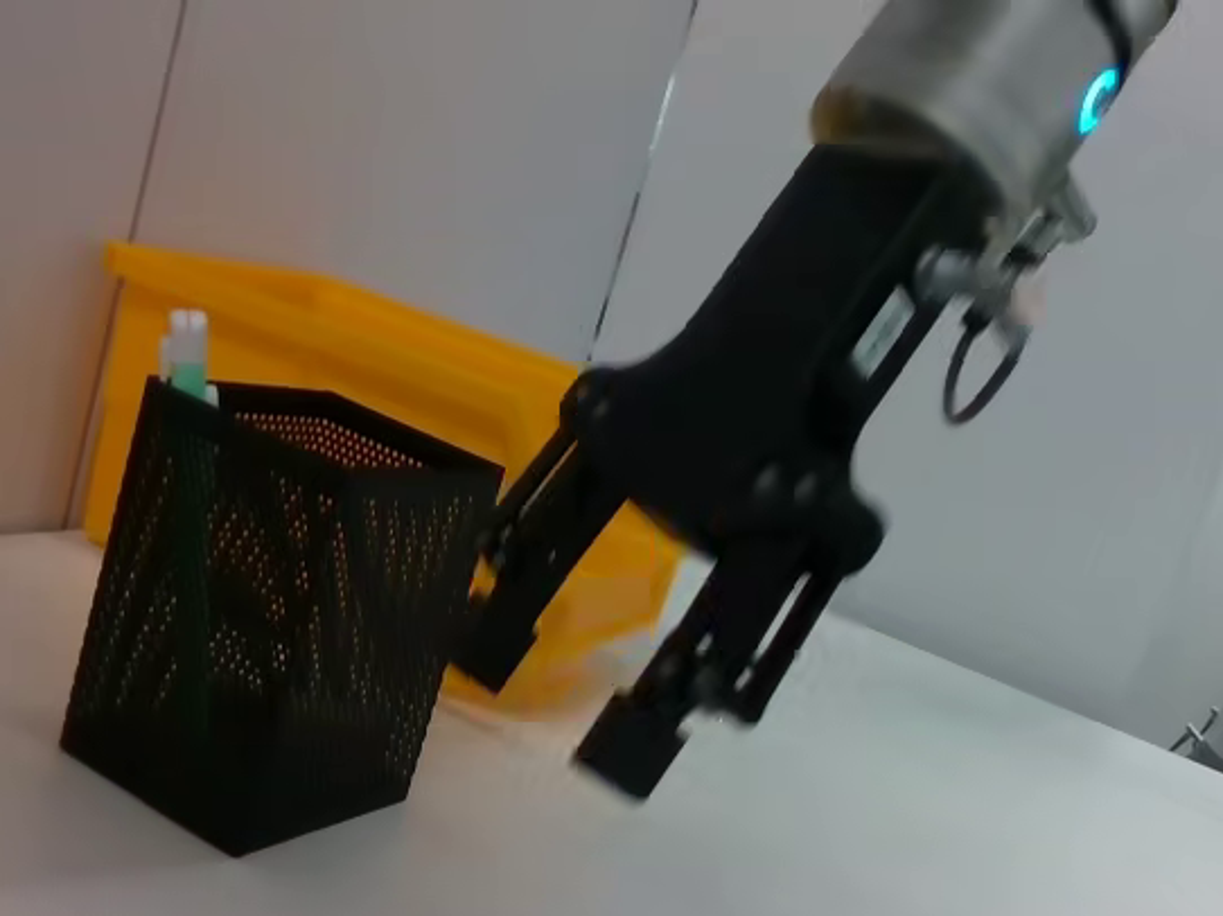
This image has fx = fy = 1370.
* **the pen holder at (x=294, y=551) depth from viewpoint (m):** 0.350
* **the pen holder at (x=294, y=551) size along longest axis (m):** 0.142
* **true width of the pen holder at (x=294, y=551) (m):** 0.096
